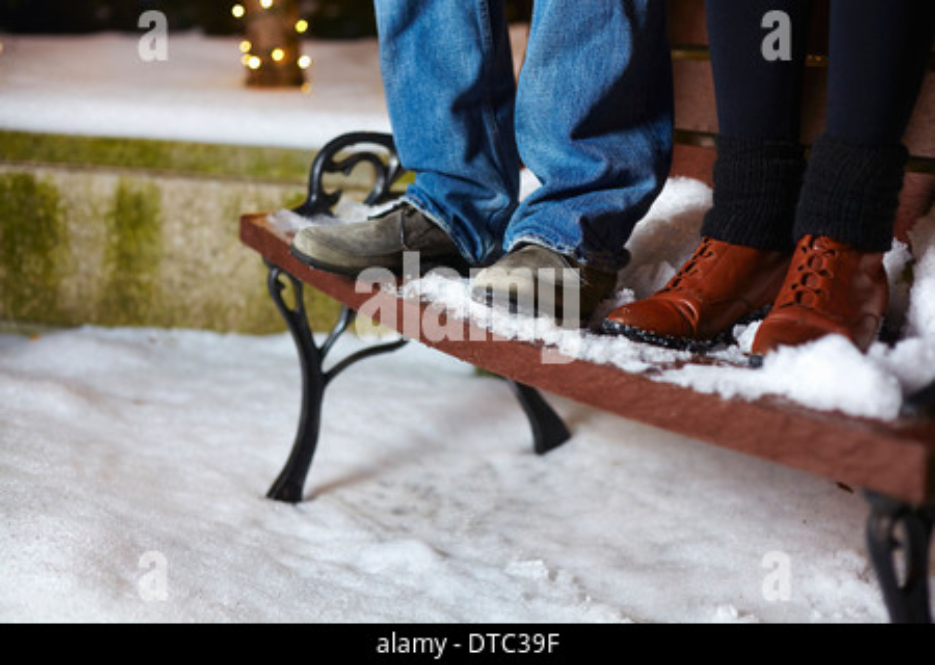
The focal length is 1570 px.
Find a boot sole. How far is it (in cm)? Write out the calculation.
Location: (393, 269)
Endpoints: (289, 252), (468, 267)
Apparent span = √((468 − 289)² + (267 − 252)²) = 180 px
True span ≈ 24.1 cm
Depth = focal length × true span ÷ apparent span = 1570 × 24.1 ÷ 180 = 210.2 cm
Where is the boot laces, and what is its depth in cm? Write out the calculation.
Location: (813, 275)
Endpoints: (803, 306), (823, 244)
Apparent span = √((823 − 803)² + (306 − 244)²) = 65 px
True span ≈ 7.2 cm
Depth = focal length × true span ÷ apparent span = 1570 × 7.2 ÷ 65 = 173.9 cm
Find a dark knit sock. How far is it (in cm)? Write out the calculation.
Location: (755, 194)
Endpoints: (746, 246), (765, 142)
Apparent span = √((765 − 746)² + (246 − 142)²) = 106 px
True span ≈ 12.5 cm
Depth = focal length × true span ÷ apparent span = 1570 × 12.5 ÷ 106 = 185.1 cm
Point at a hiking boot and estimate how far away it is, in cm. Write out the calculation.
Location: (705, 298)
Endpoints: (609, 333), (788, 258)
Apparent span = √((788 − 609)² + (333 − 258)²) = 194 px
True span ≈ 22.7 cm
Depth = focal length × true span ÷ apparent span = 1570 × 22.7 ÷ 194 = 183.7 cm
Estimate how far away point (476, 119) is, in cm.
213.3
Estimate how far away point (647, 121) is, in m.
1.999
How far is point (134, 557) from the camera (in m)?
2.016
